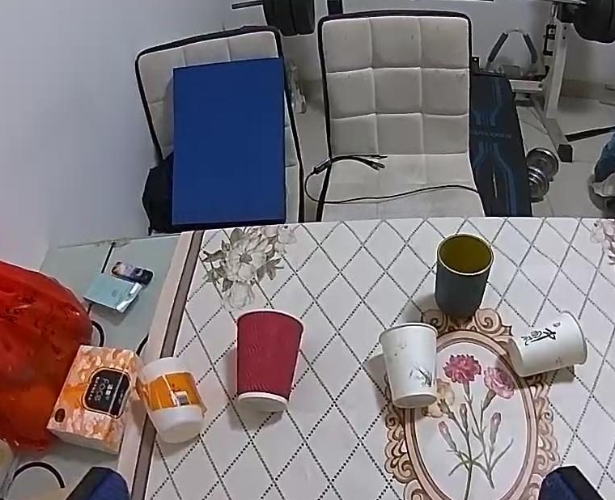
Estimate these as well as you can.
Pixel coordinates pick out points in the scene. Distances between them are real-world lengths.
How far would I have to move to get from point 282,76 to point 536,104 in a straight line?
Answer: It comes to 167.1 centimeters.
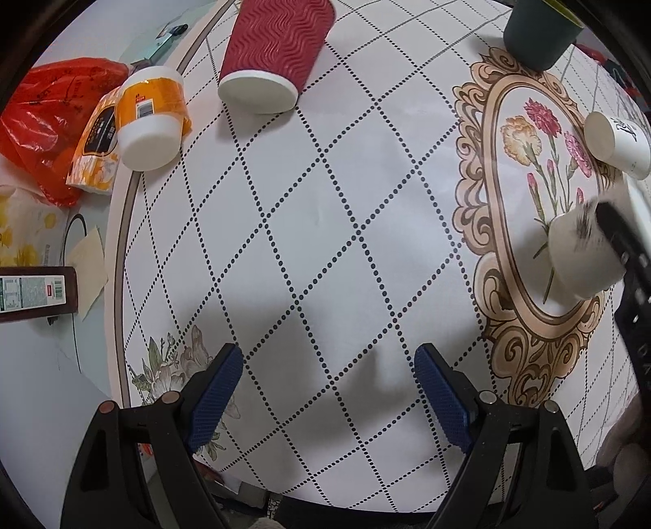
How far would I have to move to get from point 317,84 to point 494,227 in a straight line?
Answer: It comes to 18.9 centimeters.
